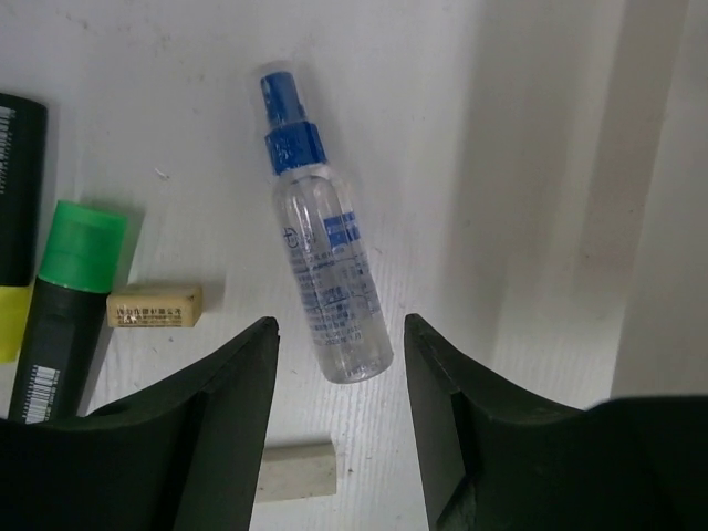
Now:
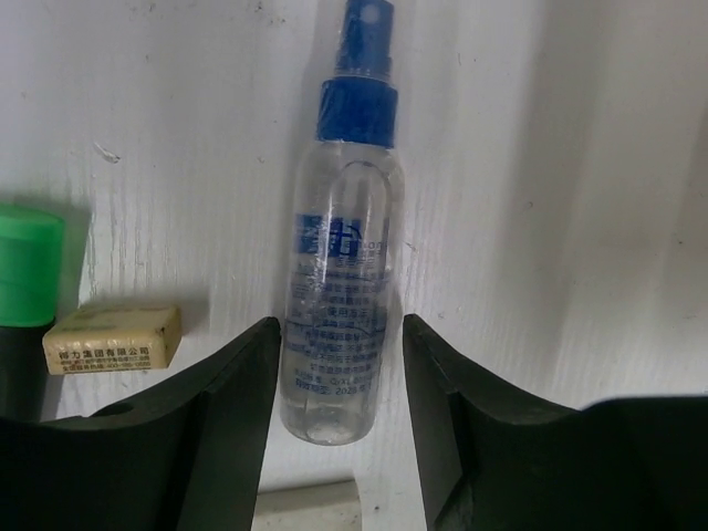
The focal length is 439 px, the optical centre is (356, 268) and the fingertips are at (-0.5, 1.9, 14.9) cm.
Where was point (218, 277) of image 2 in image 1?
[232, 267]
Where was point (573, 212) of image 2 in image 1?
[502, 231]
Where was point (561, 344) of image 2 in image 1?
[498, 336]
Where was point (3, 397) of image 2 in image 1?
[69, 345]
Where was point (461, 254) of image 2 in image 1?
[417, 258]
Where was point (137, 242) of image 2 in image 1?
[175, 239]
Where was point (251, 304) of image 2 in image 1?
[256, 290]
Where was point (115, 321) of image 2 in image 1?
[158, 290]
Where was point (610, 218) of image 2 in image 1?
[530, 237]
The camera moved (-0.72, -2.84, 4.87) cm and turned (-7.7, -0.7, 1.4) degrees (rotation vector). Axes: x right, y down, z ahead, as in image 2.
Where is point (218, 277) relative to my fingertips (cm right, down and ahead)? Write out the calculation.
Same point in image 1: (232, 267)
Lens distortion: small
Corrected for the turn = (232, 267) rotated by (7.7, 0.7, -1.4) degrees = (236, 211)
Disparity in y = 211 - 277 = -66 px
Pixels from centre = 211 - 268 = -57 px
Depth = (focal length * move down - pixels from centre * move ahead) / disparity = (439 * (-2.84) - (-57) * 4.87) / (-66) = (-1246.76 - (-277.59)) / (-66) = -969.17 / (-66) = 14.7 cm
Right of the camera = (x - centre x) * depth / focal length = (218 - 356) * 14.7 / 439 = -4.6 cm
Down from the camera = (y - centre y) * depth / focal length = (277 - 268) * 14.7 / 439 = 0.3 cm
From the fingertips = (right, down, depth) - fingertips = (-4.6, 0.3, 14.7) - (-0.5, 1.9, 14.9) = (-4.1, -1.6, -0.2) cm
Between the fingers? maybe
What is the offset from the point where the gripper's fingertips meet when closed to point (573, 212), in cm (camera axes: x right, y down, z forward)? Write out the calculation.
Same point in image 1: (502, 231)
Lens distortion: small
Corrected for the turn = (502, 231) rotated by (7.7, 0.7, -1.4) degrees = (509, 166)
Disparity in x = 509 - 573 = -64 px
Pixels from centre = 509 - 356 = 153 px
Depth = (focal length * move right - pixels from centre * move ahead) / disparity = (439 * (-0.72) - 153 * 4.87) / (-64) = (-316.08 - 745.11) / (-64) = -1061.19 / (-64) = 16.6 cm
Right of the camera = (x - centre x) * depth / focal length = (573 - 356) * 16.6 / 439 = 8.2 cm
Down from the camera = (y - centre y) * depth / focal length = (212 - 268) * 16.6 / 439 = -2.1 cm
From the fingertips = (right, down, depth) - fingertips = (8.2, -2.1, 16.6) - (-0.5, 1.9, 14.9) = (8.7, -4.0, 1.7) cm
Between the fingers? no
